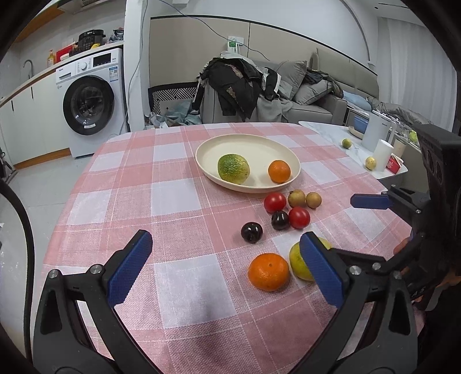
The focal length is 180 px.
The green fruit seen at column 232, row 167 is at a depth of 25.8 cm.
When the cream plate seen at column 260, row 151 and the orange seen at column 269, row 270 are compared by distance to the camera, the closer is the orange.
The distance separating the green fruit seen at column 232, row 167 and the cream plate seen at column 260, row 151 is roughly 14.3 cm.
